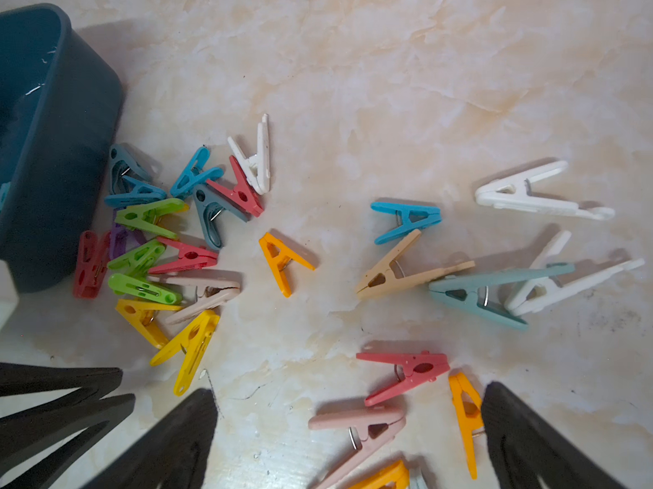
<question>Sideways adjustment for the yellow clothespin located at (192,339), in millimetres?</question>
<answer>left 119</answer>
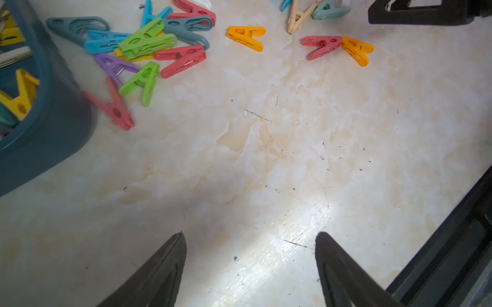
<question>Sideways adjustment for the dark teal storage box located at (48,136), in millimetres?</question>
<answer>left 145</answer>
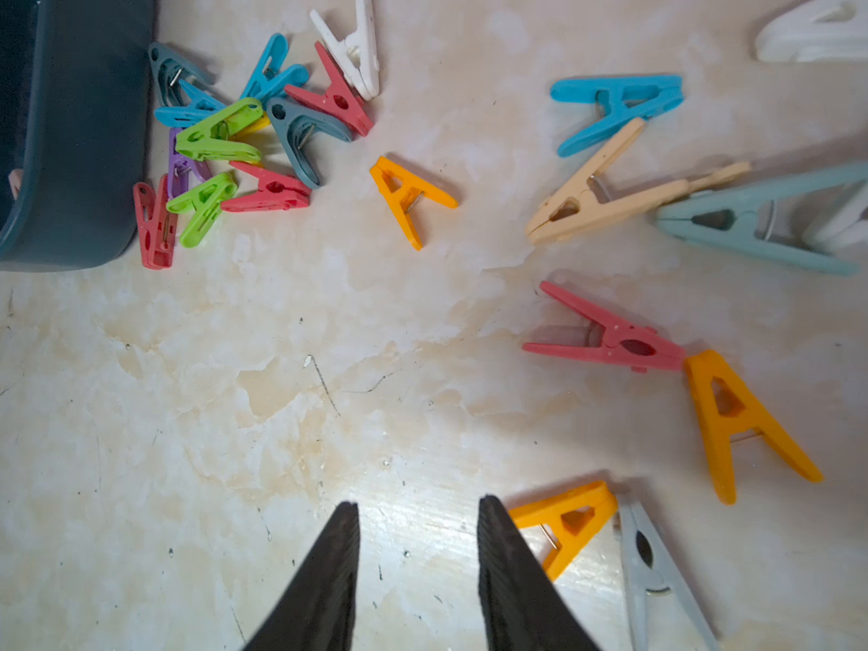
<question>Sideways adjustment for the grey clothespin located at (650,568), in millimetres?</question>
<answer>right 88</answer>
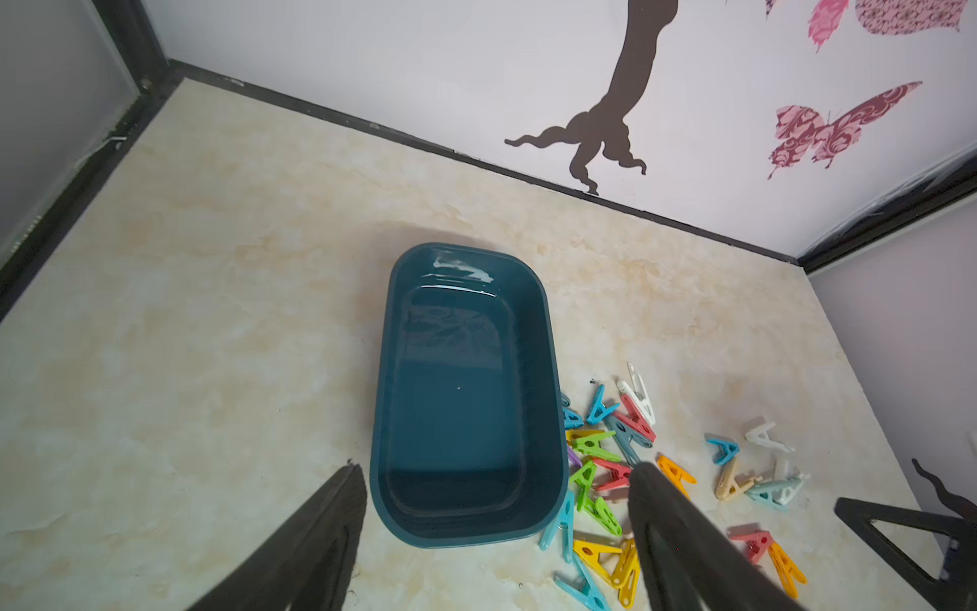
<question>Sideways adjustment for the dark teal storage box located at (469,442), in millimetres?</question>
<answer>left 20</answer>
